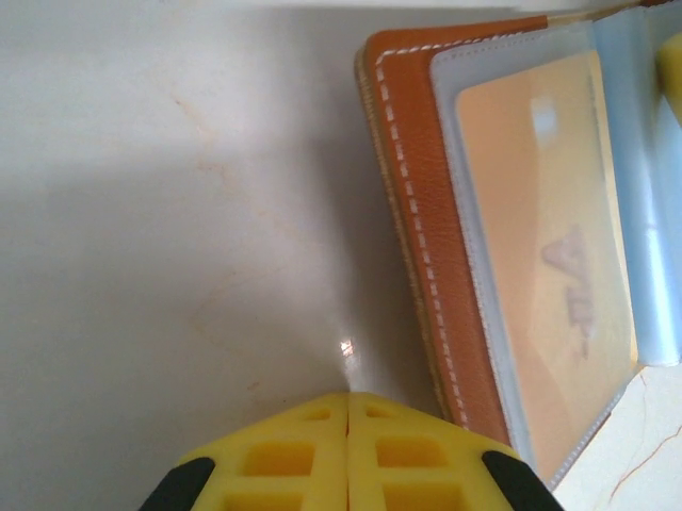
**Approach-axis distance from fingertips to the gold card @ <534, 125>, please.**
0.014 m

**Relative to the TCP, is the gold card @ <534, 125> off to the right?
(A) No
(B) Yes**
(B) Yes

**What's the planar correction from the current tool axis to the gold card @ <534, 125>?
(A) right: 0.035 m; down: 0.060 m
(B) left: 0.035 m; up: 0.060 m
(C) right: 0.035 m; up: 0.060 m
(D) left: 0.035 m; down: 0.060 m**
(C) right: 0.035 m; up: 0.060 m

